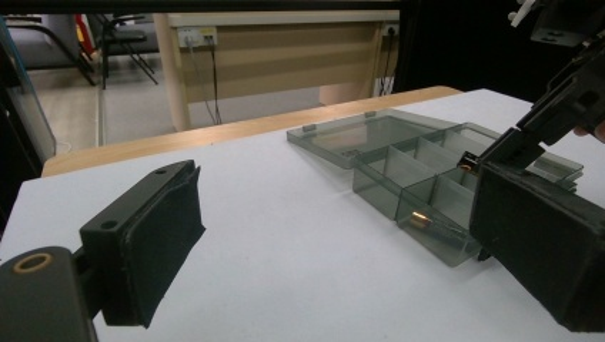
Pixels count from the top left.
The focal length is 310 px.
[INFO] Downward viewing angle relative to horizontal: 31 deg
